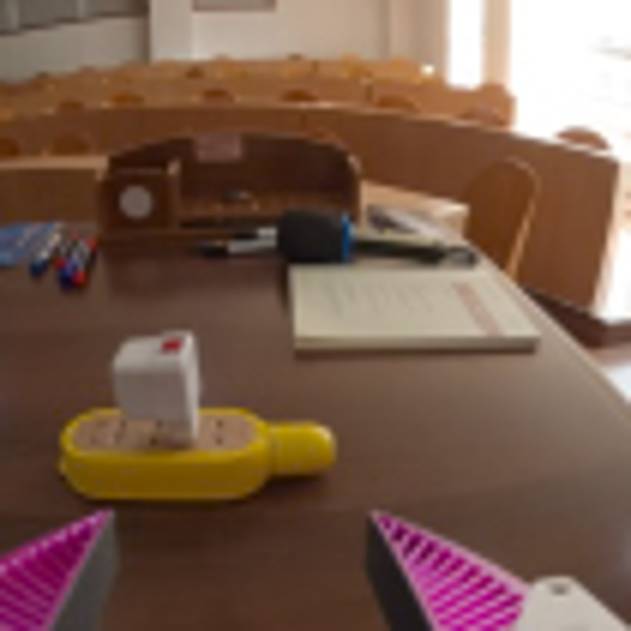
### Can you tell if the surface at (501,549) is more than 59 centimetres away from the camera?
No

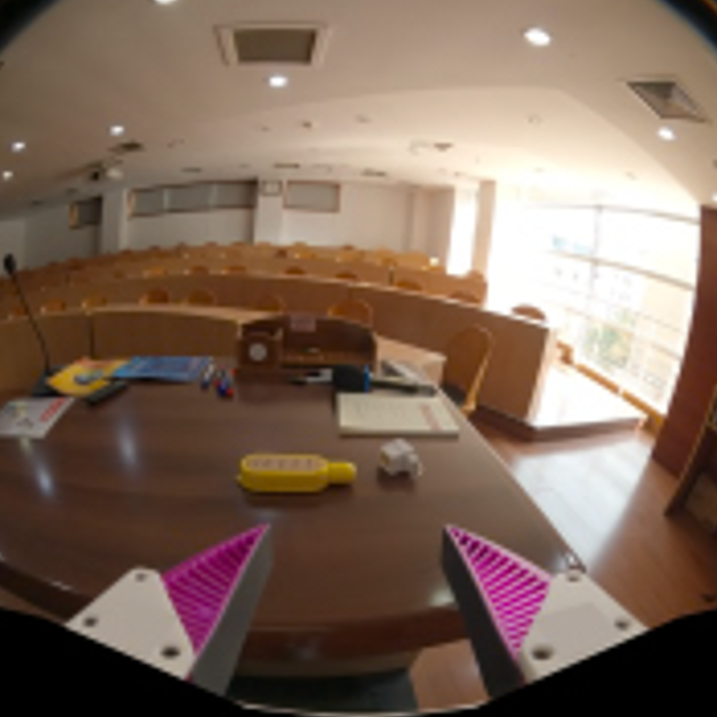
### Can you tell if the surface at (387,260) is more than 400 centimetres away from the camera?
Yes

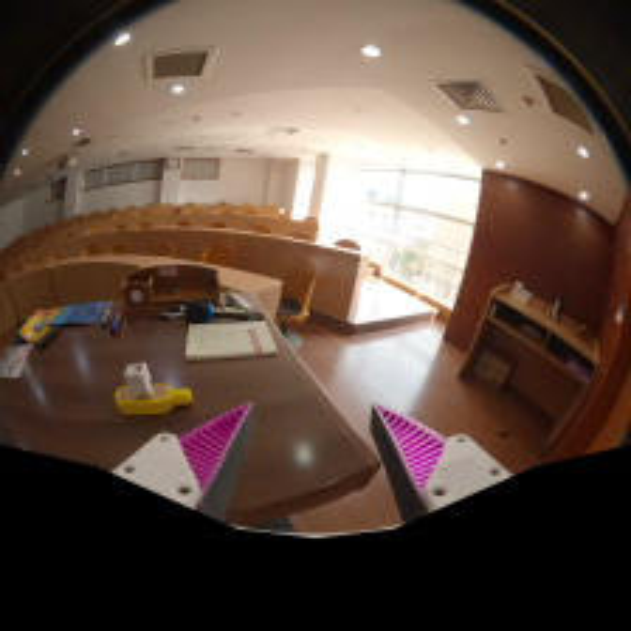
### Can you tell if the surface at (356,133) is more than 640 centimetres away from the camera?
No

